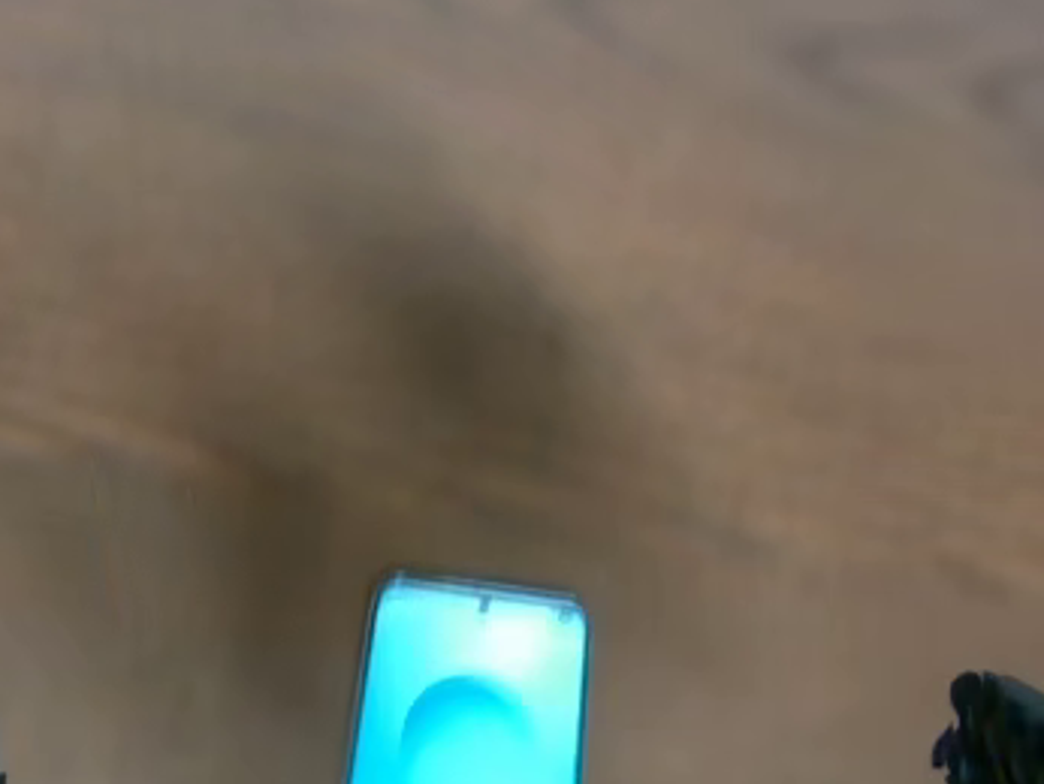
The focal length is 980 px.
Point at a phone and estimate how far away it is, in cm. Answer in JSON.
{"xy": [469, 713], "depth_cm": 29.2}
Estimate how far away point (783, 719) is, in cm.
31.6
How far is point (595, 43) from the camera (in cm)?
43.2
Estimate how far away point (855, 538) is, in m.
0.348
